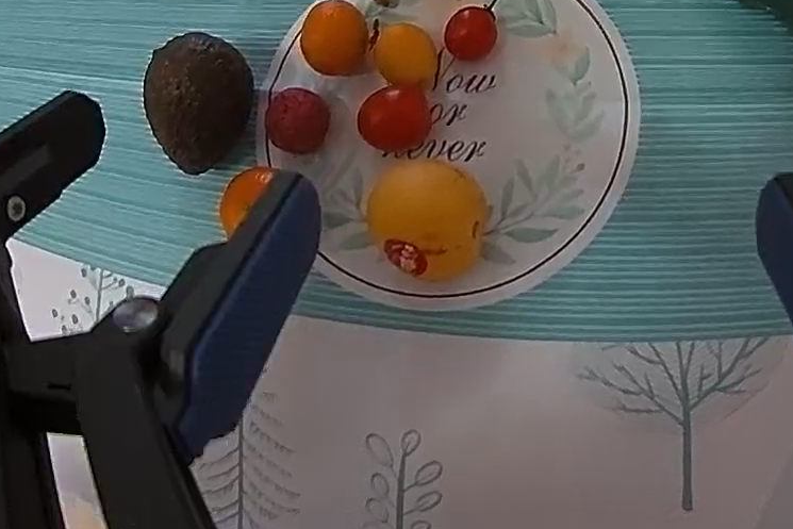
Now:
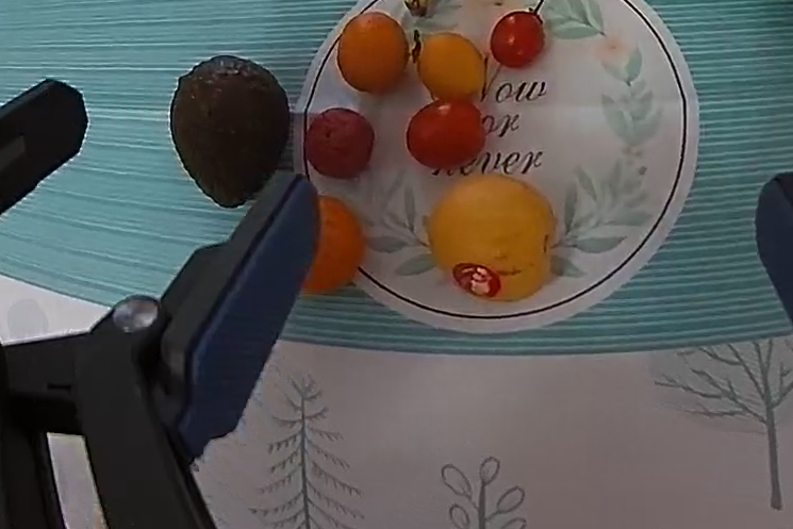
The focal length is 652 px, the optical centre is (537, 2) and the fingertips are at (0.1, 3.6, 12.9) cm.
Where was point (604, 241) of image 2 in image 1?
[535, 232]
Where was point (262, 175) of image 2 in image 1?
[224, 146]
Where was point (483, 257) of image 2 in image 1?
[412, 235]
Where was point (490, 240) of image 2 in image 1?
[420, 221]
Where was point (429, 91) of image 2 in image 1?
[383, 77]
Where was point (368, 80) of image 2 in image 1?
[328, 64]
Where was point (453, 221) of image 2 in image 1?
[389, 201]
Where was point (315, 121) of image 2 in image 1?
[275, 100]
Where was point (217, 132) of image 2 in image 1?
[184, 104]
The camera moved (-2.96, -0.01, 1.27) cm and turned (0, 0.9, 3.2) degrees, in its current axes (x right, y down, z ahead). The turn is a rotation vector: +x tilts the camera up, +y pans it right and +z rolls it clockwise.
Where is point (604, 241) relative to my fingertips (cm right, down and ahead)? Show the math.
In image 1: (535, 232)
Lens distortion: small
With the camera's turn undone = (535, 232) rotated by (0, -0.9, -3.2) degrees = (538, 232)
Parallax in x = 538 - 604 = -66 px
Pixels from centre = 538 - 537 = 1 px
Depth = (focal length * move right - pixels from centre * move ahead) / parallax = (652 * (-2.96) - 1 * 1.27) / (-66) = (-1929.92 - 1.27) / (-66) = -1931.19 / (-66) = 29.3 cm
Right of the camera ≈ 3.1 cm
Down from the camera ≈ 11.2 cm
Offset = (right, down, depth) - fingertips = (3.1, 11.2, 29.3) - (0.1, 3.6, 12.9) = (3.0, 7.6, 16.4) cm
Between the fingers? no
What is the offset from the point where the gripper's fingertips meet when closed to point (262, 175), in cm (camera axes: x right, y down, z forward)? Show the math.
In image 1: (224, 146)
Lens distortion: too large to triangulate
Estimated depth ≈ 28.4 cm
Right of the camera ≈ -13.2 cm
Down from the camera ≈ 8.2 cm
Offset = (right, down, depth) - fingertips = (-13.2, 8.2, 28.4) - (0.1, 3.6, 12.9) = (-13.3, 4.6, 15.5) cm
Between the fingers? no
